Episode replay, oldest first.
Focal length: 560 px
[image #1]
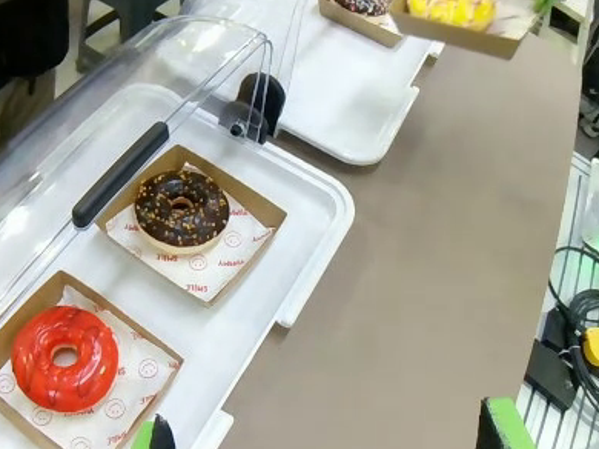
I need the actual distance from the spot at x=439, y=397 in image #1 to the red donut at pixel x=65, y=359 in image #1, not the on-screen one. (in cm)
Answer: 35.4 centimeters
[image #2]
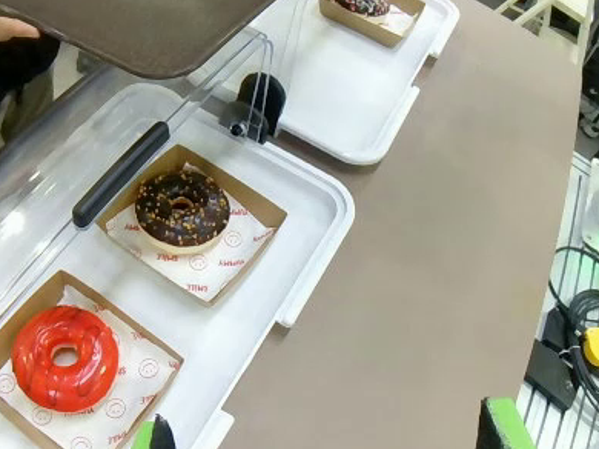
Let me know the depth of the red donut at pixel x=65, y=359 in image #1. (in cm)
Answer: 43.1 centimeters
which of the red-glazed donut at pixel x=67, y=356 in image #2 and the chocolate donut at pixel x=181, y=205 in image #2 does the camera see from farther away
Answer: The chocolate donut
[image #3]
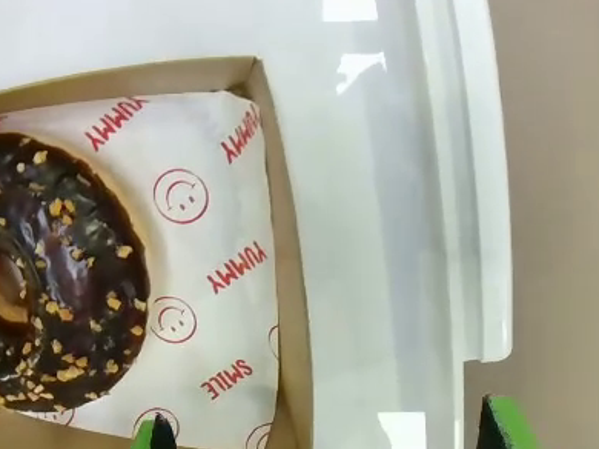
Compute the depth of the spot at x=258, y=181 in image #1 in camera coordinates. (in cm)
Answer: 59.8 centimeters
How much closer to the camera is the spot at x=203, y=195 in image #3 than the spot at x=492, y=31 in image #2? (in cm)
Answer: 74.1 centimeters
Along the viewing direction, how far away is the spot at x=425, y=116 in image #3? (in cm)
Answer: 15.2 centimeters
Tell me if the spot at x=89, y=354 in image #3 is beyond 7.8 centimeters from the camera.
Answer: Yes
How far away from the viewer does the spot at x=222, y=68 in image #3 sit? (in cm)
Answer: 14.4 centimeters
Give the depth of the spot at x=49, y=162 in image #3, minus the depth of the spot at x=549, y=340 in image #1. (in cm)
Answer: -60.2 centimeters
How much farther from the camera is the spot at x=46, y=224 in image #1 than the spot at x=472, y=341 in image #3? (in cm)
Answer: 16.8 centimeters
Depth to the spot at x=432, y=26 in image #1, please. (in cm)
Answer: 53.1 centimeters
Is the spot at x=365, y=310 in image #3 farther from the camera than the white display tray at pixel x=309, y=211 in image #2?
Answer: No
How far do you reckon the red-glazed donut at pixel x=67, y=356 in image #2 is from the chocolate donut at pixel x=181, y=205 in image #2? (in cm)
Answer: 17.9 centimeters
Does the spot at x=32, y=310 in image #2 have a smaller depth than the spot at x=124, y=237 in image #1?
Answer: Yes
